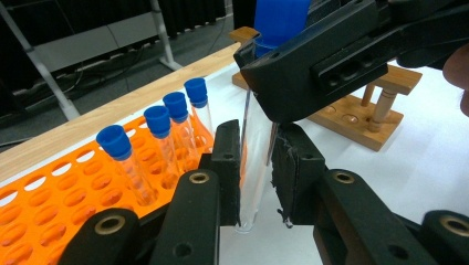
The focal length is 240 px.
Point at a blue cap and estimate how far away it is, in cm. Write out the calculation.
Location: (113, 140)
Edge pixels: (104, 129), (130, 155)
Size in pixels = sqrt((130 - 104)**2 + (155 - 129)**2) = 37 px
Real size ~ 2.2 cm
Distance from the camera = focal length * real size / size in pixels = 240 * 2.2 / 37 = 14.3 cm
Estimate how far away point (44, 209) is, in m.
0.194
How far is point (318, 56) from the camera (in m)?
0.071
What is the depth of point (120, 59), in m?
1.988
